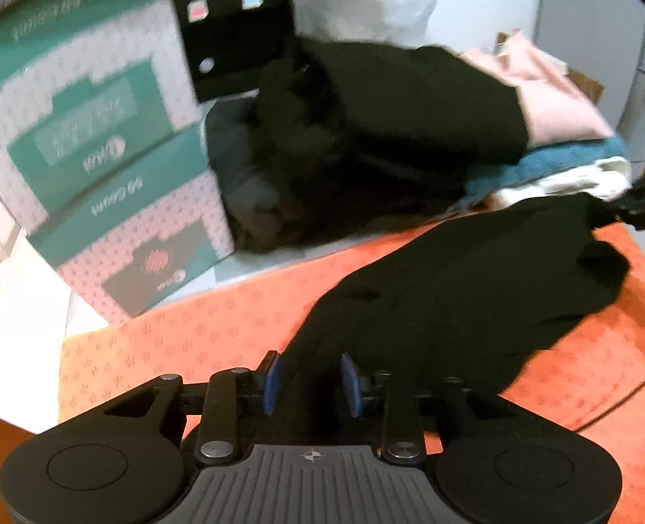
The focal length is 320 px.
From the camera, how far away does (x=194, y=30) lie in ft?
1.589

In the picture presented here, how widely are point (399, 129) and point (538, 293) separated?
16.6 cm

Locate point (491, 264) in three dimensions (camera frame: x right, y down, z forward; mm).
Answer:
(129, 1, 221)

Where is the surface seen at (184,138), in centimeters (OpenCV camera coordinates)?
(-10.5, -9.6, 21.6)

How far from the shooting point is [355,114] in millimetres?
205

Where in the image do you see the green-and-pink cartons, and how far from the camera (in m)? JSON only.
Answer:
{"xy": [104, 154], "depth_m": 0.175}

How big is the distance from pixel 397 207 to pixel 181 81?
0.695ft

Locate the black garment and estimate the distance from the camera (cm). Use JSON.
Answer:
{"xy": [465, 291], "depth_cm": 21.1}

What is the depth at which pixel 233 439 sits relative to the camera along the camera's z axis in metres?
0.060

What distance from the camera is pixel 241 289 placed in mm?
301

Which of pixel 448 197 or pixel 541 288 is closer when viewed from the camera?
pixel 541 288

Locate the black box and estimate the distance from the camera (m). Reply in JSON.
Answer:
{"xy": [236, 40], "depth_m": 0.542}

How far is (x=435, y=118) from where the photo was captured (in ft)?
0.738

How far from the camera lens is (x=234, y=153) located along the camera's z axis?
0.302 m

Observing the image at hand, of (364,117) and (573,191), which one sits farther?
(573,191)

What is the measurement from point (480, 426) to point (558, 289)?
8.45 inches

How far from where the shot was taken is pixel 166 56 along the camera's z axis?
0.542 ft

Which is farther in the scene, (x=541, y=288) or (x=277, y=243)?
(x=277, y=243)

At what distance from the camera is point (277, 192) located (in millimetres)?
256

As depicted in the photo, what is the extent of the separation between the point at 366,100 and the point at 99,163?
0.197 meters
